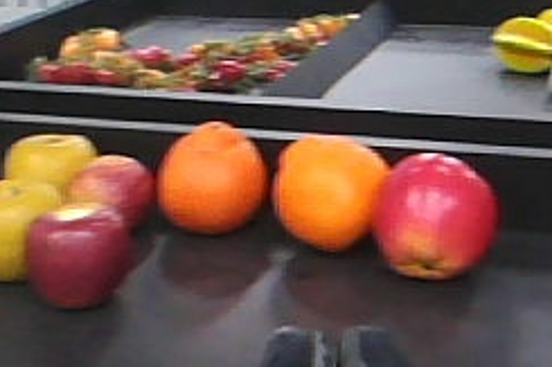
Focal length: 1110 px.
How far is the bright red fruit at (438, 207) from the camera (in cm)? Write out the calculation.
Physical size: about 9.5 cm
Opposite edges: (424, 277), (449, 155)
Size in the image = sqrt((449 - 424)^2 + (277 - 155)^2) = 125 px
Distance = focal length * physical size / size in the image = 1110 * 9.5 / 125 = 84.4 cm
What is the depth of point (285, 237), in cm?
95.3
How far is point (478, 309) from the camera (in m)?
0.809
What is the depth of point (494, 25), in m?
1.720
